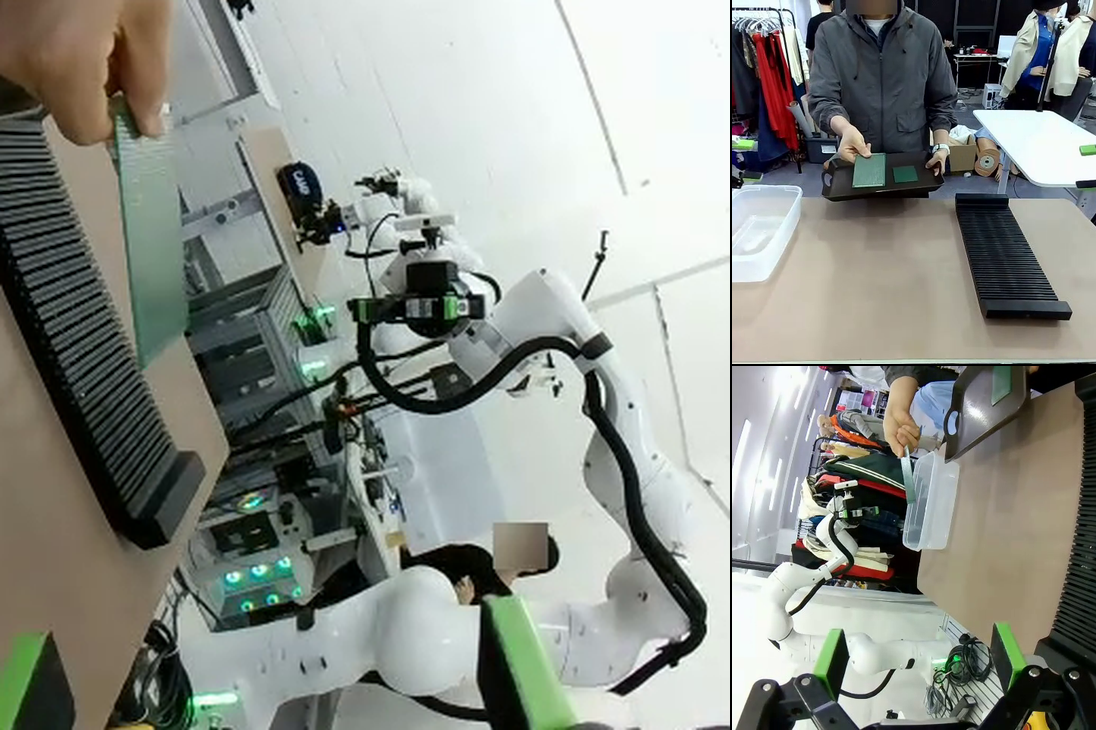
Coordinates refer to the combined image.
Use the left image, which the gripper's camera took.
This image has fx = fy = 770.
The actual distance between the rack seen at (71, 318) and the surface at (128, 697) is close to 0.45 meters.
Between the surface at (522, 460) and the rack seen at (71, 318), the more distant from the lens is the surface at (522, 460).
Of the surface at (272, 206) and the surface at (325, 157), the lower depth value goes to the surface at (272, 206).
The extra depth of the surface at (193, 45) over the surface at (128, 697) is 3.01 meters.
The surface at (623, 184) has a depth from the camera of 4.32 meters.
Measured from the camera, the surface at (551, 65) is 4.10 meters away.
